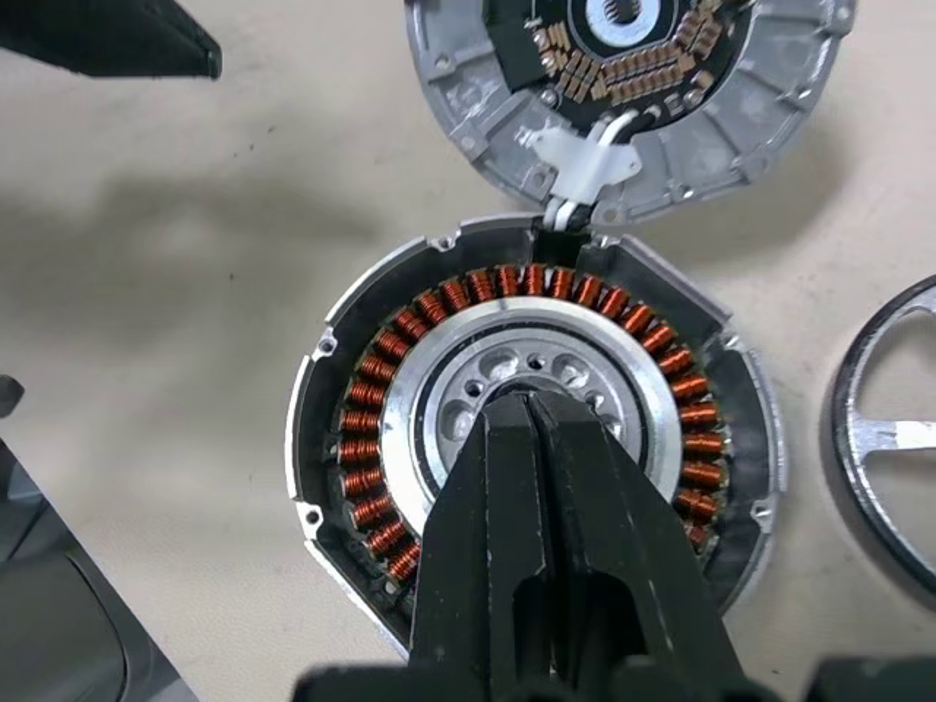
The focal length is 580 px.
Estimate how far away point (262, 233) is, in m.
0.17
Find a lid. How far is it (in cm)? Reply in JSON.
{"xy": [619, 110], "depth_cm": 12.7}
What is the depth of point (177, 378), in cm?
15.1
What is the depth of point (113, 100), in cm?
18.7
